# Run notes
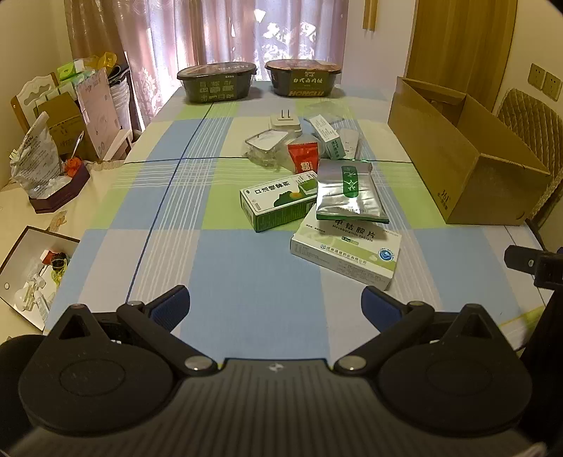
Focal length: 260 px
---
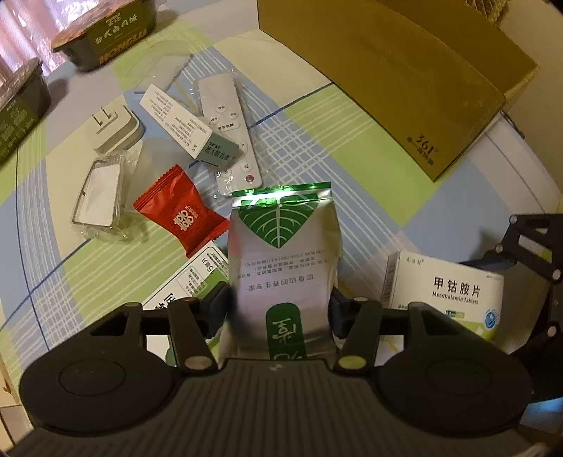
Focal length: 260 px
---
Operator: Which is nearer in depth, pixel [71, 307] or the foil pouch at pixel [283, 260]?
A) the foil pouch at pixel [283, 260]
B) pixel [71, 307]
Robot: A) the foil pouch at pixel [283, 260]
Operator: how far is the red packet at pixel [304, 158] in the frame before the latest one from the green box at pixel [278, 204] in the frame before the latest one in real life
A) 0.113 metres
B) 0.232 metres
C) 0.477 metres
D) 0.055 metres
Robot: A) 0.113 metres
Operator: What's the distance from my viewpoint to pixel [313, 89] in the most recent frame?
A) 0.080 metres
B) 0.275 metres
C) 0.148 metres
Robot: B) 0.275 metres
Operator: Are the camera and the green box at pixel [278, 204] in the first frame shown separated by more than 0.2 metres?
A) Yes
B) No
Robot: A) Yes
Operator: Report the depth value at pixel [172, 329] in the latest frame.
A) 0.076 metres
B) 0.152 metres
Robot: A) 0.076 metres
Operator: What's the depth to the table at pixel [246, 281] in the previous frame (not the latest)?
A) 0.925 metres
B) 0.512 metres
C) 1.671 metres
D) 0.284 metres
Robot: D) 0.284 metres
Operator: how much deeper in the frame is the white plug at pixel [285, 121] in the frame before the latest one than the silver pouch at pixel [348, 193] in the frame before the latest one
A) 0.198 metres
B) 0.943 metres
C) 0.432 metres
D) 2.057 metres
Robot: A) 0.198 metres
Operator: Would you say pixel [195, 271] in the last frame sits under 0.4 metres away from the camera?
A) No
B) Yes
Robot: B) Yes
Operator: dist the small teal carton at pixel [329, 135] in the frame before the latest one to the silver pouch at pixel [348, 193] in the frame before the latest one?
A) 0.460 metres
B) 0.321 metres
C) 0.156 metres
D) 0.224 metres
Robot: C) 0.156 metres
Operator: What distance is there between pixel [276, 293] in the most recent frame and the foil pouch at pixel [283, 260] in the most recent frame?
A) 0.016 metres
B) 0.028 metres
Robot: A) 0.016 metres
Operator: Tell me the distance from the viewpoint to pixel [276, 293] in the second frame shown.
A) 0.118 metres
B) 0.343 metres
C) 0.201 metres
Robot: A) 0.118 metres
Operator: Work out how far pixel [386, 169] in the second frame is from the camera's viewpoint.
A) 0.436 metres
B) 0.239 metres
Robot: B) 0.239 metres
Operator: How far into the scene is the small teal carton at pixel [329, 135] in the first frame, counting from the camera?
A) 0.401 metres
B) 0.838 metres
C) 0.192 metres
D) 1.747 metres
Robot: A) 0.401 metres
